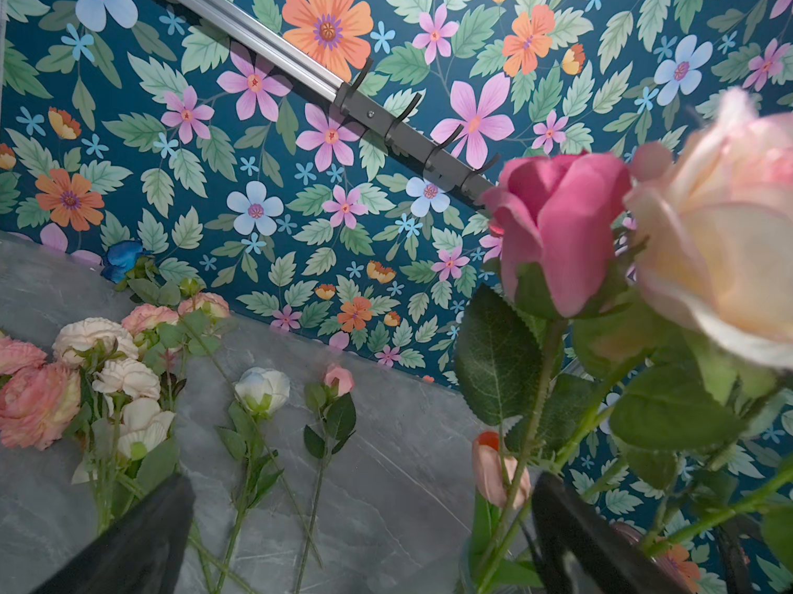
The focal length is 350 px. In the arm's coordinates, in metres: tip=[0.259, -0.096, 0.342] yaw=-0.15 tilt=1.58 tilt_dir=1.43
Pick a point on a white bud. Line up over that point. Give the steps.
White bud: pixel (262, 389)
Where the gripper would land: below the picture
Error right in the picture: about -0.004 m
Error up in the picture: about 0.309 m
Picture right, in the arm's axes = (cos(yaw), sin(yaw)) = (cos(-0.15), sin(-0.15)) = (0.989, -0.149)
Picture up, in the arm's axes = (-sin(yaw), cos(yaw)) = (0.149, 0.989)
Move = error right * picture right + error up * picture up = -0.004 * (0.989, -0.149) + 0.309 * (0.149, 0.989) = (0.042, 0.306) m
Target = tip + move = (0.259, -0.096) + (0.042, 0.306) = (0.301, 0.210) m
Length of the move = sqrt(0.042^2 + 0.306^2) = 0.309 m
Lined up to begin with (within 0.02 m)? 0.309 >= 0.02, so no
